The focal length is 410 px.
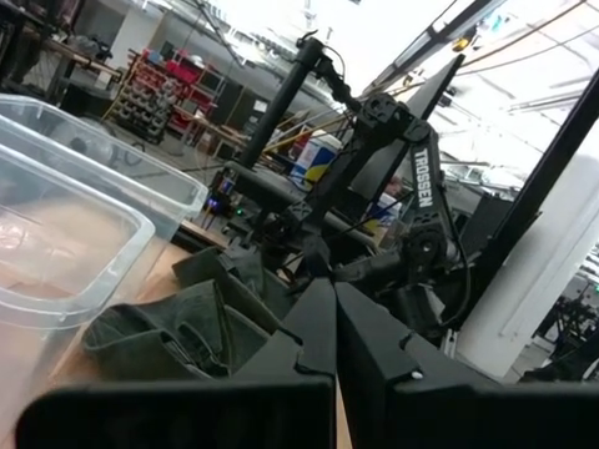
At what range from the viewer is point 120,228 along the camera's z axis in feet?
1.12

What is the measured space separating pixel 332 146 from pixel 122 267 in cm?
129.1

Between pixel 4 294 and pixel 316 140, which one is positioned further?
pixel 316 140

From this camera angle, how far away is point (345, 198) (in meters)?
1.32

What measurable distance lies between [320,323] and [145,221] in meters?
0.28

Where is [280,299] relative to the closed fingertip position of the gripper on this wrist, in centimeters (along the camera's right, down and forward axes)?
(-4.4, 11.0, 58.9)

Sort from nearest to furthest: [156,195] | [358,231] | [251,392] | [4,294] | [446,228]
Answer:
[251,392], [4,294], [156,195], [446,228], [358,231]

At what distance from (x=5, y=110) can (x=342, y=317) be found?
0.52 m

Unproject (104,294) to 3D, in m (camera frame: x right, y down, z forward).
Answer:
(-0.098, 0.035, 0.201)

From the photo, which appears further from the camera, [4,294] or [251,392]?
[4,294]

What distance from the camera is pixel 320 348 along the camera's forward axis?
6.9 centimetres

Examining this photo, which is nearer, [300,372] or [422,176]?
[300,372]

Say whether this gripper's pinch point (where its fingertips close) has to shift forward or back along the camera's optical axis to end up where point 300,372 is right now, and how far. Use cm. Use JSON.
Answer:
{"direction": "back", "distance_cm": 4.9}

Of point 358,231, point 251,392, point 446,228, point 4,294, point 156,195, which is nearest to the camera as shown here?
point 251,392

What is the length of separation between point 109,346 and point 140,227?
0.11 meters

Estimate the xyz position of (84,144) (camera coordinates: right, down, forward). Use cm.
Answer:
(-27.2, -10.2, 50.9)

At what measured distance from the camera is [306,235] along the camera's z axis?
0.73 m

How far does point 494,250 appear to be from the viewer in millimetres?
778

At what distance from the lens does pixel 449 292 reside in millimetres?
842

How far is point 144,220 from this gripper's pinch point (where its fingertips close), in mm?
255

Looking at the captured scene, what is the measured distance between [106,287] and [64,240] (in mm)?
198

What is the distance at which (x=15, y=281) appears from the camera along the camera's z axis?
40.3cm

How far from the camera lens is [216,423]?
3.6cm

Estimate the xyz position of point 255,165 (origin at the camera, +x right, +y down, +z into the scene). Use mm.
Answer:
(-133, -178, 1219)

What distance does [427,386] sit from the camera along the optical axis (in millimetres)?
55

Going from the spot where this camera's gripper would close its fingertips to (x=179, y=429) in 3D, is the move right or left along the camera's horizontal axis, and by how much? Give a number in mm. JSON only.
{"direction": "left", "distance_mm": 21}

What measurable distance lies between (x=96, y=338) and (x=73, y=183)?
0.14 m
